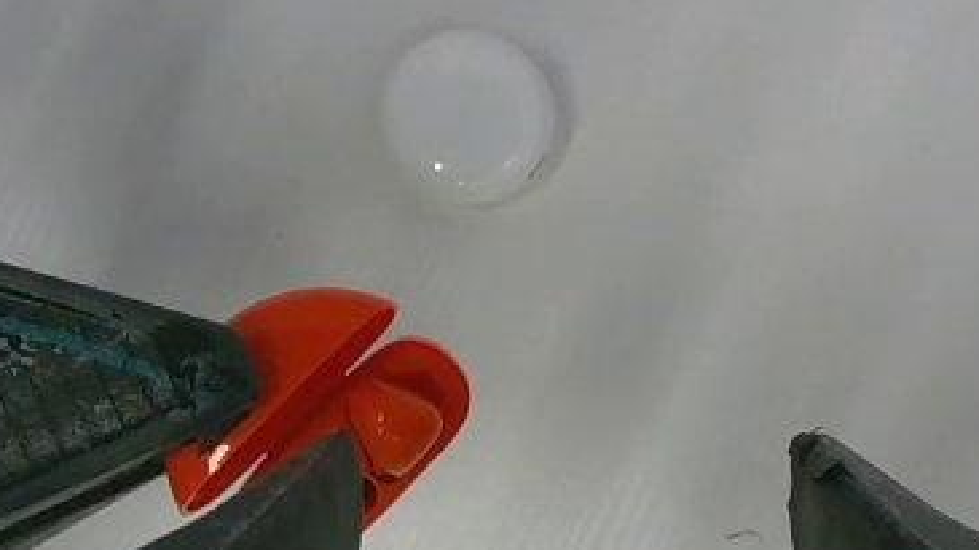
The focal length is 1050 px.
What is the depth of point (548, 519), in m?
0.30
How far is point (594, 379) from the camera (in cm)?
30.2
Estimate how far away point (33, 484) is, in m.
0.15
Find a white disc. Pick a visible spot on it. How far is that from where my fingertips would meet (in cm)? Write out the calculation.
Where the fingertips would meet: at (574, 454), depth ~ 14.9 cm
White disc: at (470, 111), depth ~ 29.0 cm
Forward = object depth - fingertip depth = 29.0 - 14.9 = 14.1 cm
Right of the fingertips ~ -3.0 cm
Down from the fingertips ~ -7.9 cm
Distance = sqrt(forward**2 + right**2 + down**2) = sqrt(14.1**2 + (-3.0)**2 + (-7.9)**2) = 16.4 cm
